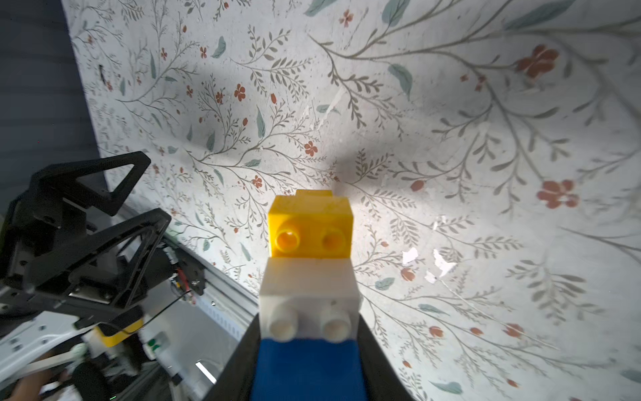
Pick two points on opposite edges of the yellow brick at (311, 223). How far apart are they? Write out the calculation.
Physical size ≈ 3.2 cm
Edge pixels: (268, 223), (352, 224)
Apparent size = √((352 - 268)² + (224 - 223)²) = 84 px
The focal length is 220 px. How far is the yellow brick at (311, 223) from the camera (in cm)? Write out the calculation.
Depth = focal length · physical size / apparent size = 220 · 3.2 / 84 = 8.4 cm
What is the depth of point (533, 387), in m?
0.180
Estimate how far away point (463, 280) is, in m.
0.185
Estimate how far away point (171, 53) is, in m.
0.292
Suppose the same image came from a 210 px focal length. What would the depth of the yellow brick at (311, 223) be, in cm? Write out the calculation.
Depth = focal length · physical size / apparent size = 210 · 3.2 / 84 = 8.0 cm
